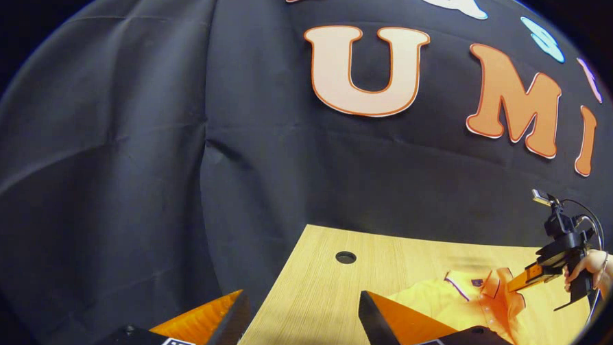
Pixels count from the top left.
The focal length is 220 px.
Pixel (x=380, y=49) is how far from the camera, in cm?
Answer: I'd say 47.8 cm.
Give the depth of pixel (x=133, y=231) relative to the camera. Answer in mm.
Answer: Close to 379 mm.
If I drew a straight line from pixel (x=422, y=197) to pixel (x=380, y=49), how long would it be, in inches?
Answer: I'd say 19.0 in.
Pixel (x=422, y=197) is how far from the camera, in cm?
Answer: It's 56.2 cm away.
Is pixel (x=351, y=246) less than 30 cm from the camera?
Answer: no
